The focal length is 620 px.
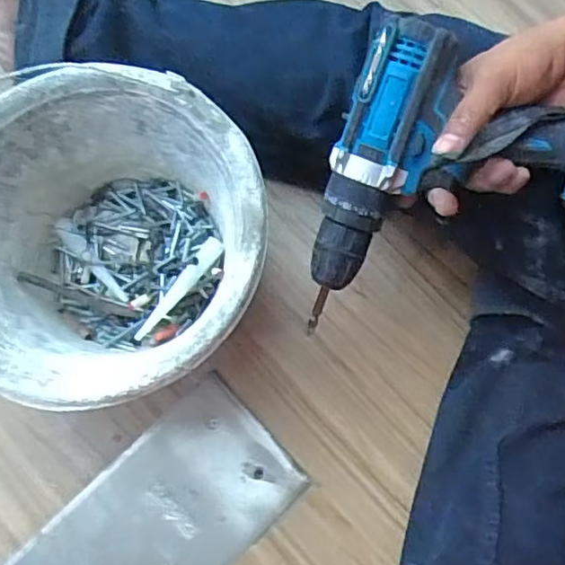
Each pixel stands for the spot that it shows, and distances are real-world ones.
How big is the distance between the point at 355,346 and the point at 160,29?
1.104 ft

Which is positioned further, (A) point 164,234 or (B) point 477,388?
(A) point 164,234

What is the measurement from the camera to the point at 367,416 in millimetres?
565

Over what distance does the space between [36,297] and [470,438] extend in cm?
38.5

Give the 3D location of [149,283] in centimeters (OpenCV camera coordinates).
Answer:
(-11.7, -0.1, 55.8)

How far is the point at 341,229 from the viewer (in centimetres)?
43.3

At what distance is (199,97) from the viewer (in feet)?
1.513

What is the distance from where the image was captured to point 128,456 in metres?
0.561

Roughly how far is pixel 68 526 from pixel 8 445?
0.086 meters

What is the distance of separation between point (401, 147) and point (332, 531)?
328 mm

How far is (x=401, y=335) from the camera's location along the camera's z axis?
1.892 ft

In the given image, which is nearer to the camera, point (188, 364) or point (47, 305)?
point (188, 364)

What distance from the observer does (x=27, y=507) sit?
0.555 meters

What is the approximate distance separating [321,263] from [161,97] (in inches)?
7.09

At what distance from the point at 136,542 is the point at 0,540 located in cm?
11.2

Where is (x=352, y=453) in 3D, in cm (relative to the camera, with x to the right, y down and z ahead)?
(6.1, 14.6, 56.0)

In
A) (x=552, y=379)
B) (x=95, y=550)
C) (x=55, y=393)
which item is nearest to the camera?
(x=55, y=393)

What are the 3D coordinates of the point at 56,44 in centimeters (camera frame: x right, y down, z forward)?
(-20.7, -21.8, 55.3)

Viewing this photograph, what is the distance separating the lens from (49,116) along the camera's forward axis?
19.28 inches

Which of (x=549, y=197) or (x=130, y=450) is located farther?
(x=130, y=450)

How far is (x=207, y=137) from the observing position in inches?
18.63

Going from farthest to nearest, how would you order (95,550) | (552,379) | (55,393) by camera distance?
1. (95,550)
2. (552,379)
3. (55,393)

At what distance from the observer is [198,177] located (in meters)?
0.538
